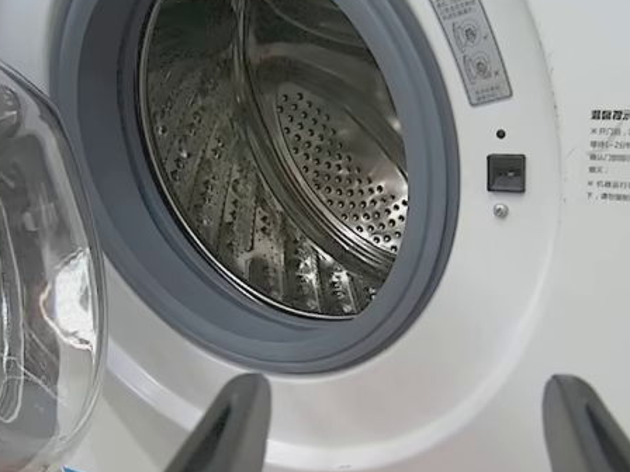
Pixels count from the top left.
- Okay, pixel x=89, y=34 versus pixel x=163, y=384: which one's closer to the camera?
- It's pixel x=89, y=34.
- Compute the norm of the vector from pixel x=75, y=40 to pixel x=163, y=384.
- Around 286mm.
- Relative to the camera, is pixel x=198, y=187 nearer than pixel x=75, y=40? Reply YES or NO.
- NO.
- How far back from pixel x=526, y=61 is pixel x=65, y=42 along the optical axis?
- 169mm, approximately.
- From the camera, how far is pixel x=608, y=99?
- 340mm from the camera.
